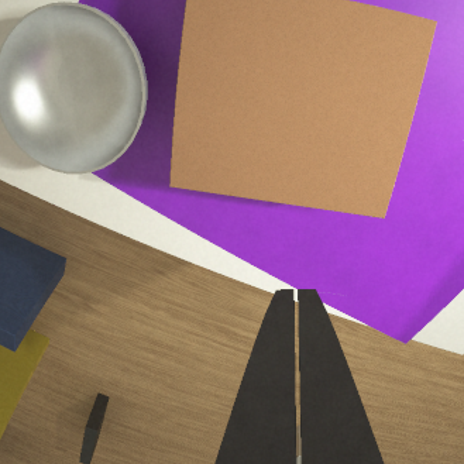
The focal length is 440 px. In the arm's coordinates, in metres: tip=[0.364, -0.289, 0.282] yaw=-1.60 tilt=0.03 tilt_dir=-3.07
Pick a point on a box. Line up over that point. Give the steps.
Box: at (295, 96)
Spot straight below the gripper: (291, 85)
Offset right in the image ≈ 0.002 m
Offset up in the image ≈ -0.010 m
Image right, in the arm's axes = (cos(yaw), sin(yaw)) = (cos(-1.60), sin(-1.60)) = (-0.029, -1.000)
Image up, in the arm's axes = (-sin(yaw), cos(yaw)) = (1.000, -0.029)
Move = offset right · image right + offset up · image up = 0.002 · (-0.029, -1.000) + (-0.010) · (1.000, -0.029) = (-0.010, -0.002) m
New position = tip + move = (0.364, -0.289) + (-0.010, -0.002) = (0.354, -0.291) m
Length of the move = √((-0.010)² + (-0.002)²) = 0.010 m
Lined up to begin with (within 0.02 m)? 0.010 < 0.02, so yes
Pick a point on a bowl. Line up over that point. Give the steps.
Bowl: at (69, 88)
Spot straight below the gripper: (291, 85)
Offset right in the image ≈ -0.245 m
Offset up in the image ≈ -0.001 m
Image right, in the arm's axes = (cos(yaw), sin(yaw)) = (cos(-1.60), sin(-1.60)) = (-0.029, -1.000)
Image up, in the arm's axes = (-sin(yaw), cos(yaw)) = (1.000, -0.029)
Move = offset right · image right + offset up · image up = -0.245 · (-0.029, -1.000) + (-0.001) · (1.000, -0.029) = (0.006, 0.245) m
New position = tip + move = (0.364, -0.289) + (0.006, 0.245) = (0.370, -0.044) m
Length of the move = √(0.006² + 0.245²) = 0.245 m
Lined up to begin with (within 0.02 m)? 0.245 ≥ 0.02, so no
